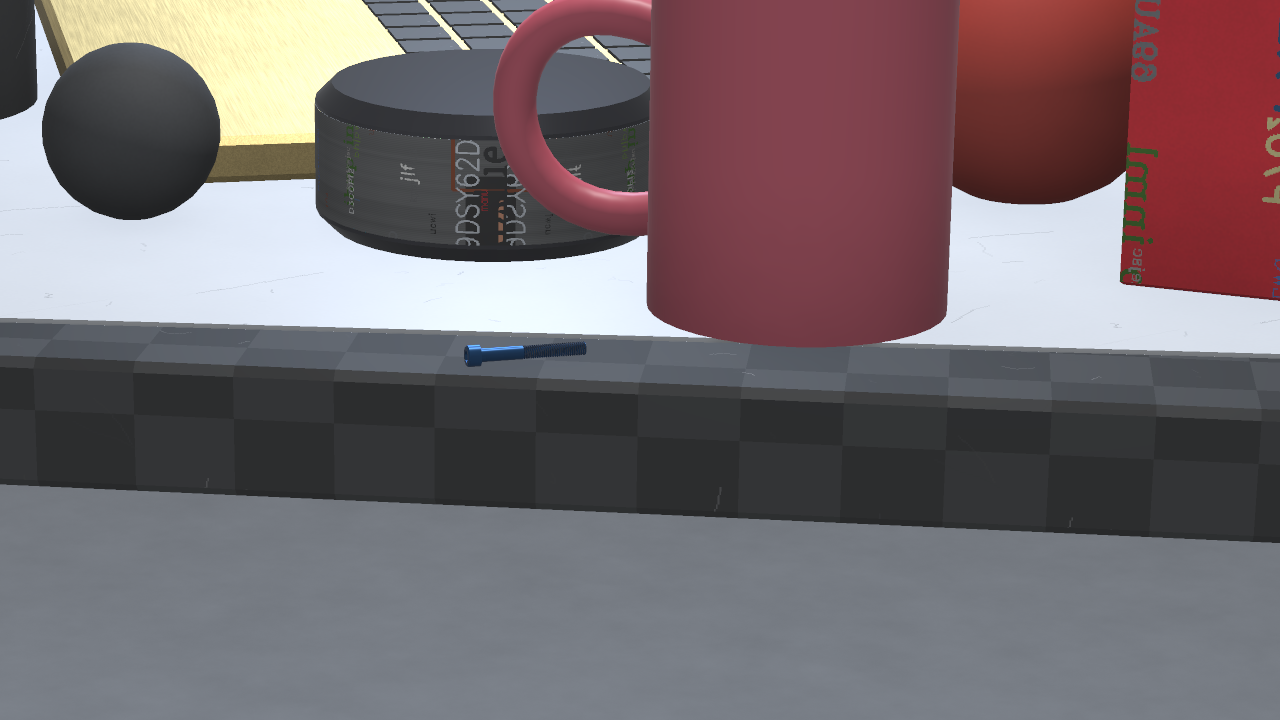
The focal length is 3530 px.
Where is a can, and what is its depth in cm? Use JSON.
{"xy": [449, 160], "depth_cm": 81.5}
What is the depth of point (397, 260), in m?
0.82
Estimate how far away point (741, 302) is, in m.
0.76
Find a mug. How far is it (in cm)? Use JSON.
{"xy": [768, 160], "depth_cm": 75.0}
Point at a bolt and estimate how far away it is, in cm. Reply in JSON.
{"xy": [520, 352], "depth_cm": 74.7}
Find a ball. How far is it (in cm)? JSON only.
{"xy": [131, 131], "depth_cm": 83.3}
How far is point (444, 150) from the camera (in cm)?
81.4
